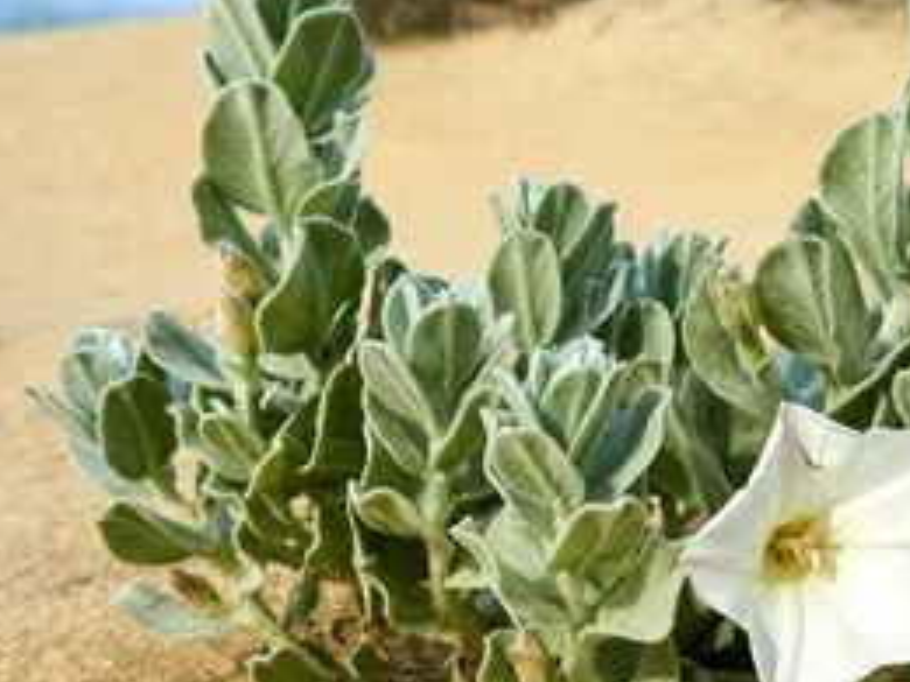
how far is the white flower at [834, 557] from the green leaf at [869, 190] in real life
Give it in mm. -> 63 mm
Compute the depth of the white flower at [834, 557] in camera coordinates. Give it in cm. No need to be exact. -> 26 cm
